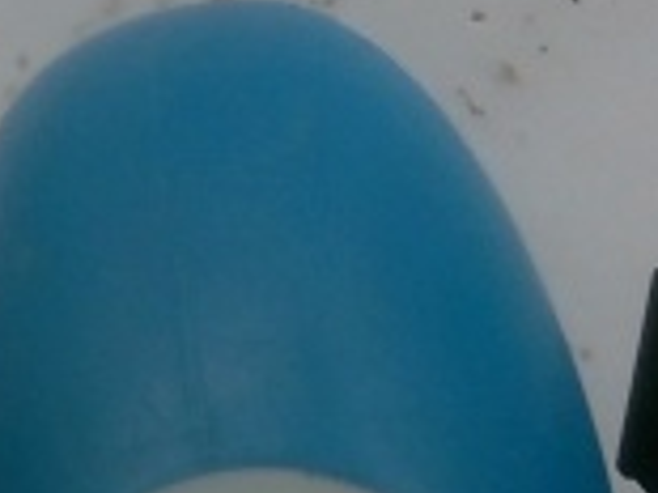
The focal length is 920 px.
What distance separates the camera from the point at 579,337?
0.234 metres

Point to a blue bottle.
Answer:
(278, 363)

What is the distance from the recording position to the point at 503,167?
22.9cm

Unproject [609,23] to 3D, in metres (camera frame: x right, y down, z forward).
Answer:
(0.062, -0.051, 0.227)

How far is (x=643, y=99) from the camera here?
0.229m

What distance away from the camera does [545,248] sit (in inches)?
9.10

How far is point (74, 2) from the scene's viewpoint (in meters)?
0.221

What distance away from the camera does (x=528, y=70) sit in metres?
0.227

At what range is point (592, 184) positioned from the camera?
9.08 inches

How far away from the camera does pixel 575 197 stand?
0.756ft

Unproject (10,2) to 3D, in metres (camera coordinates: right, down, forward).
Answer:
(-0.079, -0.061, 0.220)
